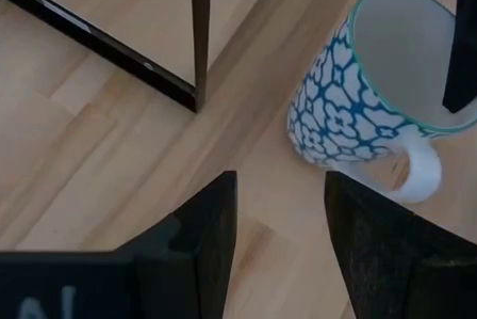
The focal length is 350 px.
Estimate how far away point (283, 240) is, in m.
0.246
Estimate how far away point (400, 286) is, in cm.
6.4
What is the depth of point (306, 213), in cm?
25.4
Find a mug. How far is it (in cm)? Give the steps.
Position in the image: (367, 112)
Edges: (323, 50), (456, 132)
Apparent span = √((456 − 323)² + (132 − 50)²) = 156 px
Actual span ≈ 7.7 cm
Depth = focal length × actual span / apparent span = 350 × 7.7 / 156 = 17.3 cm
